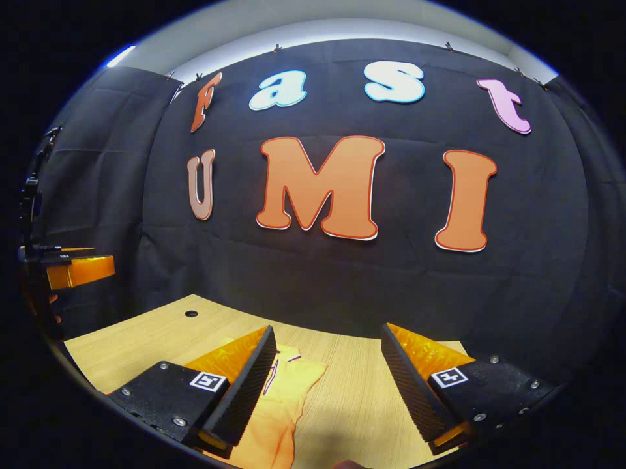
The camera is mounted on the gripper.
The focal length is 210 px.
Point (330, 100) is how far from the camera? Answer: I'd say 503 millimetres.
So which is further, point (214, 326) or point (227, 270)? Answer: I'd go with point (227, 270).
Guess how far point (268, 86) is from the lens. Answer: Looks like 564 millimetres.
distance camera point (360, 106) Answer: Looks like 479 millimetres.
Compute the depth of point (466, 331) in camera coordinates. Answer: It's about 476 millimetres away.
